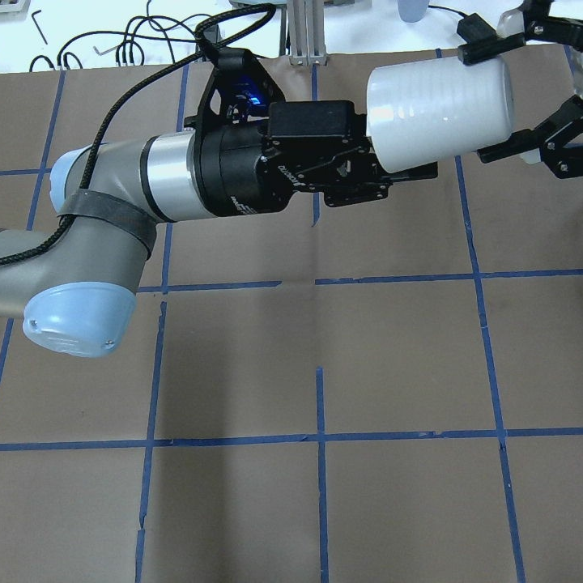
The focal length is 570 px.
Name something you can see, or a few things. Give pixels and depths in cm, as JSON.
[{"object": "black allen key", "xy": [33, 15], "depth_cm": 129.0}, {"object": "aluminium frame post", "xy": [307, 22], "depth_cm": 97.9}, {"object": "blue cup on desk", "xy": [411, 11], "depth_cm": 119.0}]
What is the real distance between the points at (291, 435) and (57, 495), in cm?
32.8
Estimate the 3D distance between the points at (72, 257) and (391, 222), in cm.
58.3
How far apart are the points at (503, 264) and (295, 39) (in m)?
0.539
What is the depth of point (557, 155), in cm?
38.1
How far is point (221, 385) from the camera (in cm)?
82.5
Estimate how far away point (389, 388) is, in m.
0.807
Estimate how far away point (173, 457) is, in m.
0.782
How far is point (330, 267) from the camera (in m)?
0.896
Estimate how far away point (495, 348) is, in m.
0.828
